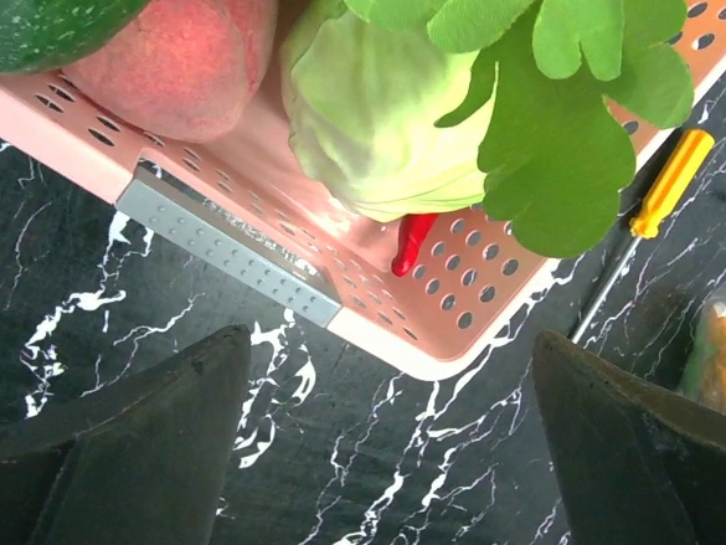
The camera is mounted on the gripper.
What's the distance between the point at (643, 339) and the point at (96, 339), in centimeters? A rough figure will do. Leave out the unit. 35
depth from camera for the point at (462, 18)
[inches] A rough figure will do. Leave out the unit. 3
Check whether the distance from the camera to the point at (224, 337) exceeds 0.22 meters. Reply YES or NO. NO
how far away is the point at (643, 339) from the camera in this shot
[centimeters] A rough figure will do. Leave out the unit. 38
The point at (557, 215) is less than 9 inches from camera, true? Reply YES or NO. YES
